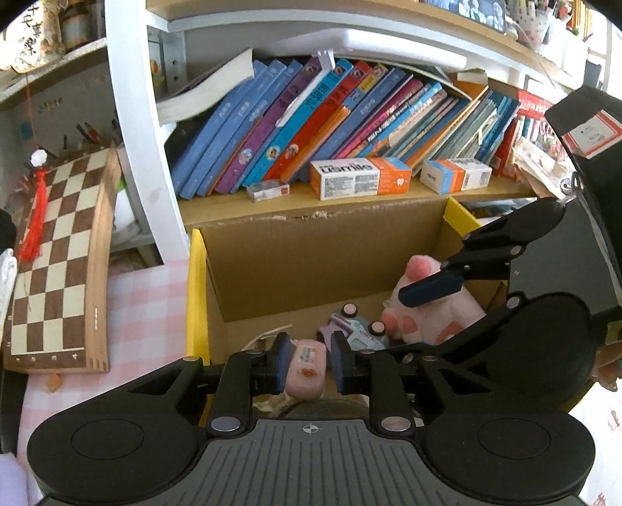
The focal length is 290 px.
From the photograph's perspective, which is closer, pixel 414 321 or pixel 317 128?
pixel 414 321

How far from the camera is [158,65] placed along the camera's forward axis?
368 millimetres

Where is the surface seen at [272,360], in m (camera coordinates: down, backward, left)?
(0.034, -0.102, 0.014)

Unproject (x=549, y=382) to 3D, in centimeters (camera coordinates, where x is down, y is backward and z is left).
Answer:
(3.8, -6.7, -8.0)

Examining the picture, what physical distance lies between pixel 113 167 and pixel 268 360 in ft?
1.149

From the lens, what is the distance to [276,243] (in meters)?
0.235

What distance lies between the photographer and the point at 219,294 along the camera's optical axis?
0.841 feet

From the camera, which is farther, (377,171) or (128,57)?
(377,171)

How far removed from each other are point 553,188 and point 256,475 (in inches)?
22.29

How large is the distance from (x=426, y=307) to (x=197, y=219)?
0.295 m

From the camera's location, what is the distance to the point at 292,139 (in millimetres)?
381

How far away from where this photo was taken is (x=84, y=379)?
0.216 meters

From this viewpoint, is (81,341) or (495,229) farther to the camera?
(81,341)

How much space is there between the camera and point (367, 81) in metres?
0.349

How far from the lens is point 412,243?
0.273m

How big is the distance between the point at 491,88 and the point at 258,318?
67.0 cm

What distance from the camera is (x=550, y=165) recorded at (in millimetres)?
426
